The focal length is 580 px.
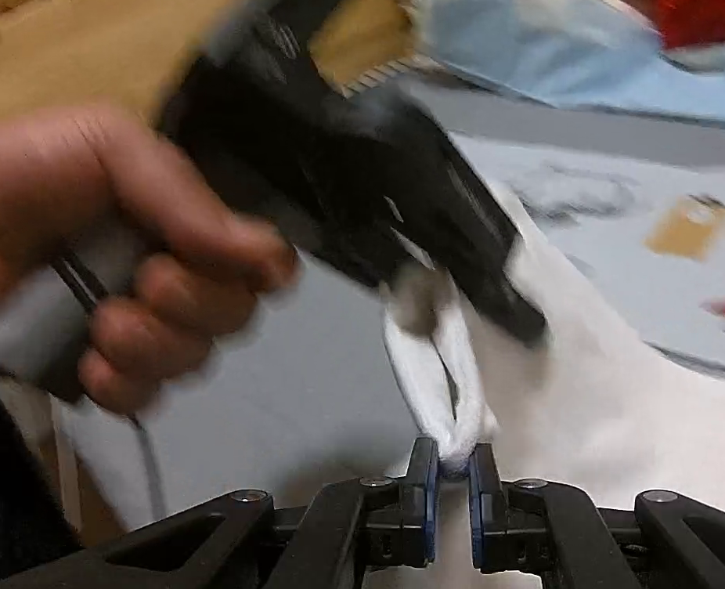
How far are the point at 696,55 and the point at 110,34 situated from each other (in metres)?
0.967

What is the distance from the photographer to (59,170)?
15.7cm

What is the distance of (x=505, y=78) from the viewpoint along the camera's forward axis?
3.214ft

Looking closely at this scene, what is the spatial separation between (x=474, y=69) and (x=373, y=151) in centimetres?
94.2

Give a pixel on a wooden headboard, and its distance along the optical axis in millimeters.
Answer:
(93, 37), 854 millimeters

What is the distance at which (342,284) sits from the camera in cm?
60.0

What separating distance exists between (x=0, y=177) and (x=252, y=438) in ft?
1.095

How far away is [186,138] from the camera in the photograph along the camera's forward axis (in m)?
0.187

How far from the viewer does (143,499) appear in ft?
1.402

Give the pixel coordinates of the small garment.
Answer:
(453,390)

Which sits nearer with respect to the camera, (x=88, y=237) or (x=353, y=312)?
(x=88, y=237)

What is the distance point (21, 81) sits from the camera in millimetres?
795

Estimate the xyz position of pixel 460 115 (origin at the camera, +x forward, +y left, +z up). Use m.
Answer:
(0.953, -0.159, 0.304)

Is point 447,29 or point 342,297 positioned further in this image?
point 447,29

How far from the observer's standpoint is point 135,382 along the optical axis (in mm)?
179

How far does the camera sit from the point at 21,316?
16.4cm

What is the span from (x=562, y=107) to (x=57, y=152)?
2.885ft

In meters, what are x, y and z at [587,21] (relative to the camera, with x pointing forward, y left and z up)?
(0.834, -0.350, 0.452)

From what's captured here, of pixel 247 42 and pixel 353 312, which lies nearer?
pixel 247 42
